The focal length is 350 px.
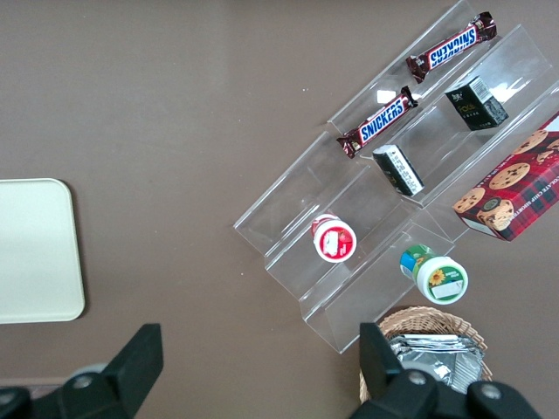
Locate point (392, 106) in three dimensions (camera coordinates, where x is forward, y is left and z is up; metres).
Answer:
(0.493, -0.153, 0.142)

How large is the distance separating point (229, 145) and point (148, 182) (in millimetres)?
155

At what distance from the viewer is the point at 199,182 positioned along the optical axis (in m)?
0.599

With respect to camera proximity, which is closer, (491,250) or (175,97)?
(175,97)

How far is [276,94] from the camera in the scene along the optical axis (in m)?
0.582

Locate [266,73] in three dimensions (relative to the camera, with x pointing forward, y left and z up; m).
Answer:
(0.577, 0.030, 0.222)

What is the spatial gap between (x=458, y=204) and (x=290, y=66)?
34.1 cm

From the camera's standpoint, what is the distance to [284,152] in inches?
23.46

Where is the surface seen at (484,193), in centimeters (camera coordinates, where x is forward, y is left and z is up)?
(40.0, -22.9, 1.6)

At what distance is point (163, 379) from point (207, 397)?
88mm

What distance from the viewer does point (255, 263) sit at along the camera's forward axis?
24.50 inches

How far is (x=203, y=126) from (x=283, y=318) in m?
0.371

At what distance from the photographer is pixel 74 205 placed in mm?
598

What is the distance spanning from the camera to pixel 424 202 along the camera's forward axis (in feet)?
1.506

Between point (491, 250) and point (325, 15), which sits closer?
point (325, 15)

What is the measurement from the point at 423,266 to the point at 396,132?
27.9cm

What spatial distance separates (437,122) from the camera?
58.9 centimetres

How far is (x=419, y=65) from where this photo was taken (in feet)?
1.698

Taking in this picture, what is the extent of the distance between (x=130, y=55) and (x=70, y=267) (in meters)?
0.377

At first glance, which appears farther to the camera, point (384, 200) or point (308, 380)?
point (308, 380)

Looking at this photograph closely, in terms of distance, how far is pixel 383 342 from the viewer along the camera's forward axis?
0.121 meters
